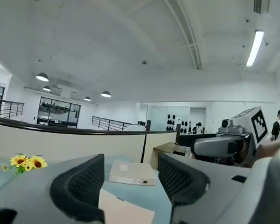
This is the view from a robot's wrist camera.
- viewer distance to the thicker box file at [132, 174] (feet): 1.9
- the spot at pixel [115, 92] depth from viewpoint (feet): 18.6
- nearer the camera, the spot at pixel [187, 118] or the spot at pixel [145, 149]: spot at pixel [145, 149]
- nearer to lens (the spot at pixel [146, 86] / the spot at pixel [138, 137]): spot at pixel [138, 137]
- depth to the spot at pixel [162, 76] (feet): 13.0
- direct distance the thicker box file at [132, 174]–the spot at pixel [187, 118] (feet): 16.6
- depth of the spot at pixel [56, 59] (feet): 9.5
